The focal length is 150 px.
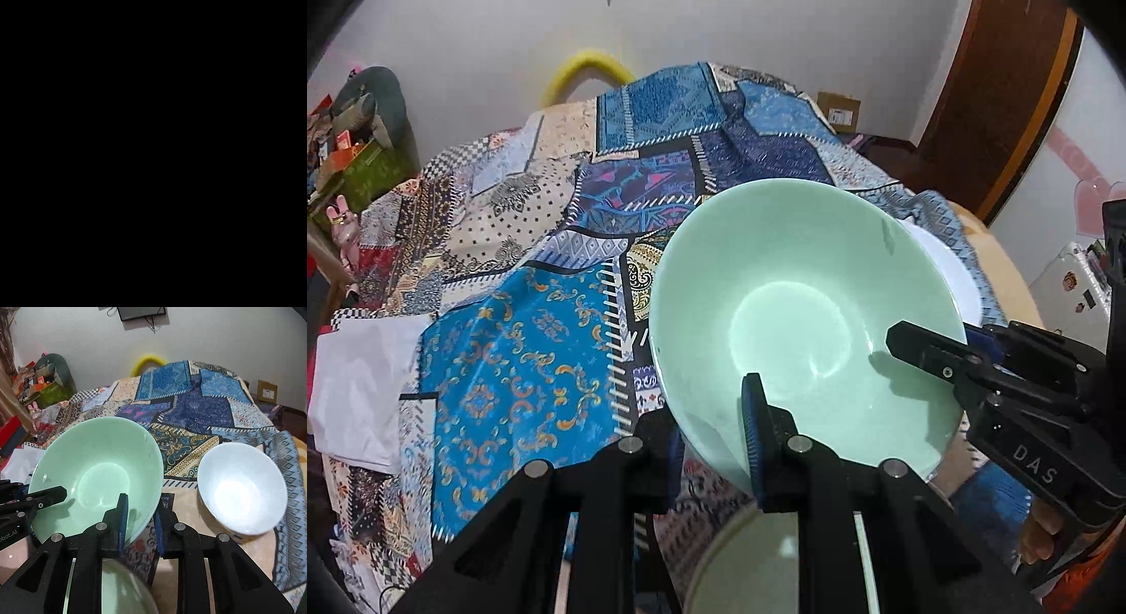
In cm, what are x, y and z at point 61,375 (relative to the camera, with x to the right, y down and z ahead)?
(-95.0, -92.0, 113.4)

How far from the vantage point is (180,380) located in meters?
0.541

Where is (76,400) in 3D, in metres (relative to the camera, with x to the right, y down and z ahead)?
(-0.512, -0.414, 0.832)

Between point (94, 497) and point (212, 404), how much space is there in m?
0.397

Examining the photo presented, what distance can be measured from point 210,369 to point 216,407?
0.923 ft

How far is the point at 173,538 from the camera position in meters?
0.071

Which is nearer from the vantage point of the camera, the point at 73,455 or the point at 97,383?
the point at 73,455

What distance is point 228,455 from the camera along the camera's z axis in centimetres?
20.9

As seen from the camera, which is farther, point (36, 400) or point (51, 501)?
point (36, 400)

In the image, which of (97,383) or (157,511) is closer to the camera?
(157,511)

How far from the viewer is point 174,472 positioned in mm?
240

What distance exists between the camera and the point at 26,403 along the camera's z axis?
1042 mm

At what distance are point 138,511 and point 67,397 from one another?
5.654 feet

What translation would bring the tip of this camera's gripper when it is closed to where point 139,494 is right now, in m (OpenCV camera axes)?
(-0.001, -0.007, 0.011)

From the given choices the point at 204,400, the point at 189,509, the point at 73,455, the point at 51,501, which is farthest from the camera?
the point at 204,400

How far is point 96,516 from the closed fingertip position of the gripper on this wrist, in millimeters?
55

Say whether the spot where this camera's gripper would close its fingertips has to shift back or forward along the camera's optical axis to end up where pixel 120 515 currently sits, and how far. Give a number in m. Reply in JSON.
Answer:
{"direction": "back", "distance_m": 0.040}

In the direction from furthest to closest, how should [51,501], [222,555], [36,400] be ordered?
[36,400]
[51,501]
[222,555]

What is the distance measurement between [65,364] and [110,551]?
69.79 inches

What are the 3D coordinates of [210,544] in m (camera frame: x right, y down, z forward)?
(0.033, 0.046, 0.067)

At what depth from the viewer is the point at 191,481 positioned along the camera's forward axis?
0.226 metres

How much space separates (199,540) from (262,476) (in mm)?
193

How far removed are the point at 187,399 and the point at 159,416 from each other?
134mm

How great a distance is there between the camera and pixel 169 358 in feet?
3.721

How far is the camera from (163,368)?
595 mm

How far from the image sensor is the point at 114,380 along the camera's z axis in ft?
4.460

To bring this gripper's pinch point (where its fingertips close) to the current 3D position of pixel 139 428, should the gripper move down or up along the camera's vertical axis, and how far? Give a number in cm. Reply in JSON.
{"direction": "up", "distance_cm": 7.1}
